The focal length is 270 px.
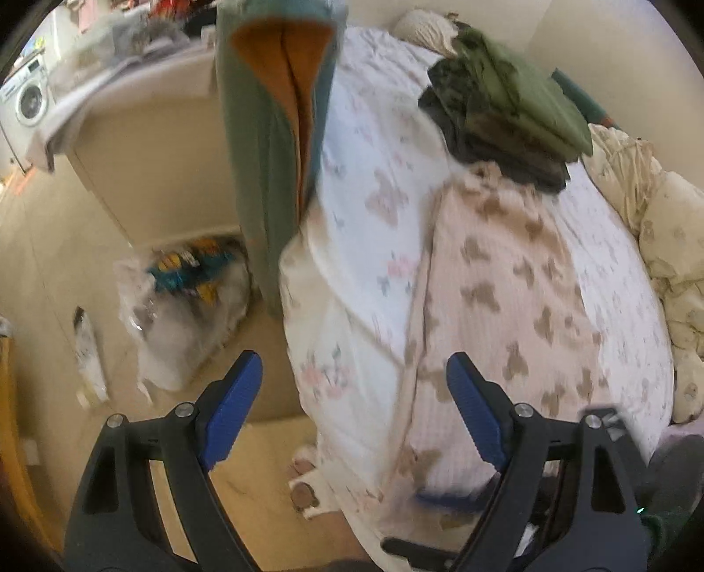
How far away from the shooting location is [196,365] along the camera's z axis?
51.8 cm

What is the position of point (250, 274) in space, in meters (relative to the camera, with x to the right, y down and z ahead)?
(-0.238, -0.020, 0.607)

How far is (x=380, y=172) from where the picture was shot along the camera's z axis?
295mm

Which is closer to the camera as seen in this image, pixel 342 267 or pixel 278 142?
pixel 278 142

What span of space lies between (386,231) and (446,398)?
17.0 cm

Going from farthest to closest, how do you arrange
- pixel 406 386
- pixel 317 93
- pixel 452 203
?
pixel 452 203, pixel 406 386, pixel 317 93

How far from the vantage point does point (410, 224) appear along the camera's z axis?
0.934 ft

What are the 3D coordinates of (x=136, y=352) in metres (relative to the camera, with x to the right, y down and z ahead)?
(-0.548, 0.174, 0.512)

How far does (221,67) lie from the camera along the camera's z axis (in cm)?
10.9

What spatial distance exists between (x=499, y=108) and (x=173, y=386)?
0.794 metres

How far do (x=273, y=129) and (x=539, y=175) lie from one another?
1.492 feet

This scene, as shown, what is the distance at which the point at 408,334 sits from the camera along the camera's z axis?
240 mm

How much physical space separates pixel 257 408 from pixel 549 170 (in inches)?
29.07

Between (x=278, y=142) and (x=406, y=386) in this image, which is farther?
(x=406, y=386)

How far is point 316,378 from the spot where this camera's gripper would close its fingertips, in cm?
9.5

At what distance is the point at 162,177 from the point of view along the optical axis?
0.349 m

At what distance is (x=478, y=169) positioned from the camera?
31.3 centimetres

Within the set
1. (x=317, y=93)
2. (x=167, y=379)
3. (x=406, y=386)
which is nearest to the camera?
(x=317, y=93)

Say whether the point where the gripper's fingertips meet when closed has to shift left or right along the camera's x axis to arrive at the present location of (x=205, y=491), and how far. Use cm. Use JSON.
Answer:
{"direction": "left", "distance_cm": 3.5}

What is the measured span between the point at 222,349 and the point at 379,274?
1.565 feet

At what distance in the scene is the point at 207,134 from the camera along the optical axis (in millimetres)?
307

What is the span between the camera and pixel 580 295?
0.289 metres

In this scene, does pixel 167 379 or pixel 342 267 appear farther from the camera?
pixel 167 379

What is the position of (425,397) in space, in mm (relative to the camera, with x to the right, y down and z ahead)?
(63, 97, 211)

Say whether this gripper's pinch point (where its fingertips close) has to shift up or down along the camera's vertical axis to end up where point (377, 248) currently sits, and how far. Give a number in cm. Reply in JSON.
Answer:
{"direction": "up", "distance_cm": 6.8}

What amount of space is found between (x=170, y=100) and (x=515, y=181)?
1.745ft

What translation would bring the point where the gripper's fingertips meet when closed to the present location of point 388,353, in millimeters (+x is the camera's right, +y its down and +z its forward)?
(32, 26, 97)
